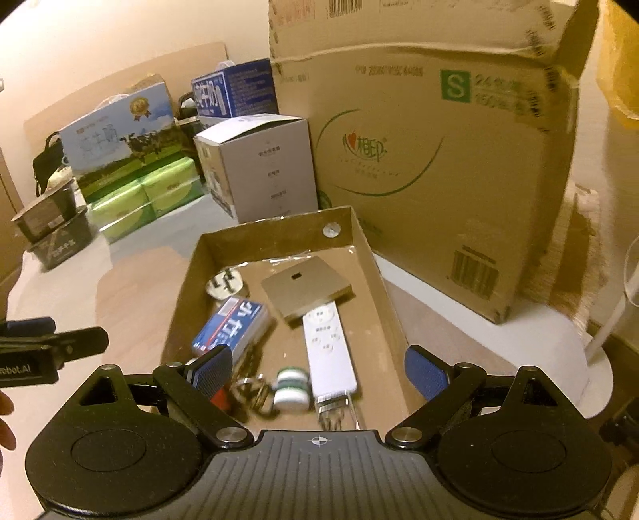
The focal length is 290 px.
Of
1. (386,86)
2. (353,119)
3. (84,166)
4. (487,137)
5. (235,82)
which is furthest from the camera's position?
(84,166)

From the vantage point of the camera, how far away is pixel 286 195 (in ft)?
1.367

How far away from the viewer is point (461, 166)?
0.234 meters

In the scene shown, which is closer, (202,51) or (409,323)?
(409,323)

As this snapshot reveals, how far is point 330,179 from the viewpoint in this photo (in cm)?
40.6

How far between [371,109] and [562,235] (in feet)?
1.283

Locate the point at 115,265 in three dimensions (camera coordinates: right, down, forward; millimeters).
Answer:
(-390, -24, 484)

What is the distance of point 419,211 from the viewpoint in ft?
1.002

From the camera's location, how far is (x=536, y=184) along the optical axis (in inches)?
7.22

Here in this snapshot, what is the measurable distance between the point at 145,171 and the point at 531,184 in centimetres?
71.2

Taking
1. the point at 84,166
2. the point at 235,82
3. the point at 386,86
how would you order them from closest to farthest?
the point at 386,86 → the point at 235,82 → the point at 84,166

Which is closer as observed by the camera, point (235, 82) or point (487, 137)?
point (487, 137)

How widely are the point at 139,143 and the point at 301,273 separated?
0.506 metres

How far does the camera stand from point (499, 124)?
183mm

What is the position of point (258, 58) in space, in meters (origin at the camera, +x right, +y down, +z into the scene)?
(-0.320, -1.196, 1.296)

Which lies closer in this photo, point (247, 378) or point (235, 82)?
point (247, 378)

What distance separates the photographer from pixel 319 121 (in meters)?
0.355

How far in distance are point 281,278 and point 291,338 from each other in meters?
0.089

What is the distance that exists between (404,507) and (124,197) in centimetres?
68.1

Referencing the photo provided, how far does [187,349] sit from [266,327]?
91mm

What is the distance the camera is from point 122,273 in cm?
45.9

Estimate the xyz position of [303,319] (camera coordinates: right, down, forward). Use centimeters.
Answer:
(-1.5, 4.5, 32.2)

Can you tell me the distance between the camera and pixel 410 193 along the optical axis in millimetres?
302
